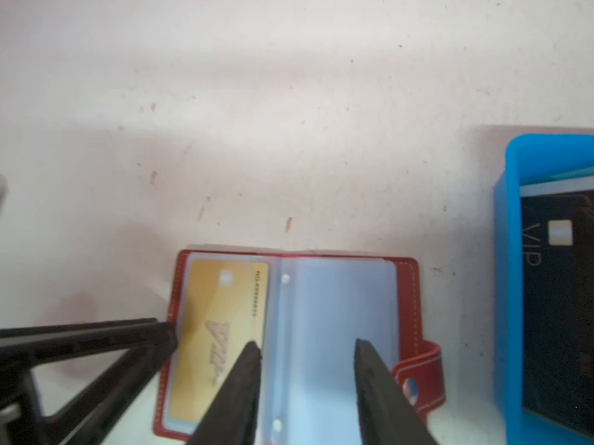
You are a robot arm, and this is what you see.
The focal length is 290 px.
Q1. I want to know the distance between the gripper fingertips and the open red-brown leather-look card holder at column 337, row 301. Answer in cm. Answer in a sentence.
A1. Measured at the fingertips, my distance to the open red-brown leather-look card holder at column 337, row 301 is 7.6 centimeters.

Q2. Am I to the right of the sleeved gold card at column 212, row 292, meaning I should slide left? Reply YES or NO.
A2. YES.

Q3. How big is the gap between the gripper tips and the blue plastic tray at column 509, row 292? Answer in cm. Answer in a sentence.
A3. The blue plastic tray at column 509, row 292 sits 9.1 centimeters from the gripper's fingertips.

Q4. How far forward, along the gripper's axis, is the sleeved gold card at column 212, row 292 from the tips of the jaws? Answer in cm. Answer in a sentence.
A4. The approach-axis offset between the TCP and the sleeved gold card at column 212, row 292 is 7.5 centimeters.

